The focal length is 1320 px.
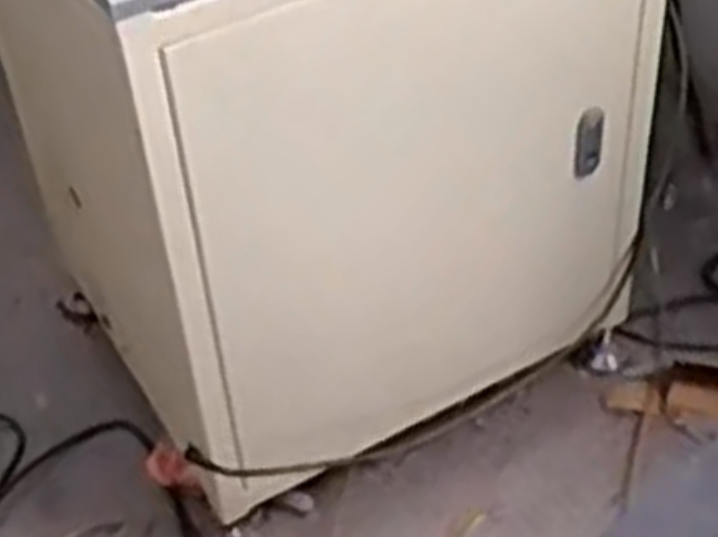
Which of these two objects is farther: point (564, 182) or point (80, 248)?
point (80, 248)

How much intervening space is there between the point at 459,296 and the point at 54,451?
0.578 metres

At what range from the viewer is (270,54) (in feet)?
3.494

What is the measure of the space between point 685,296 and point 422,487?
454mm

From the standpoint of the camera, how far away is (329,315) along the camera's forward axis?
4.289ft

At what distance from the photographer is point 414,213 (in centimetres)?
128.4

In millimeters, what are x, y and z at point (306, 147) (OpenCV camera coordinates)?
(-46, -107, 1158)

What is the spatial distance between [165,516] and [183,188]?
0.544m

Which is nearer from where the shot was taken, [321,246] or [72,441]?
[321,246]

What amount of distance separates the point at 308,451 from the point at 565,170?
39.5 centimetres

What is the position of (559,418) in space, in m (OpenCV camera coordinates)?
(0.239, 0.178, 1.571)

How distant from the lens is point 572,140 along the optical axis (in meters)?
1.318

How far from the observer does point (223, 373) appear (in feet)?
4.200

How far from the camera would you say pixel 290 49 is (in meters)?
1.071

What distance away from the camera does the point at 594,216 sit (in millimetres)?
1399

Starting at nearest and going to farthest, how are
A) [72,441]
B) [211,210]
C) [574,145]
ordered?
1. [211,210]
2. [574,145]
3. [72,441]

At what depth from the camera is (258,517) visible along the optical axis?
150.6 cm

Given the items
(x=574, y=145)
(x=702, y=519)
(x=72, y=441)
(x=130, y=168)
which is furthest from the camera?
(x=72, y=441)

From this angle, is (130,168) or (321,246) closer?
(321,246)

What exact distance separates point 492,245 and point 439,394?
0.644ft

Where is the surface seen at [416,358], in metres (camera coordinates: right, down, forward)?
(0.061, 0.095, 1.400)

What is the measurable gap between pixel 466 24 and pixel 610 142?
0.863 ft

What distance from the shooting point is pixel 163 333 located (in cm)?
157.2
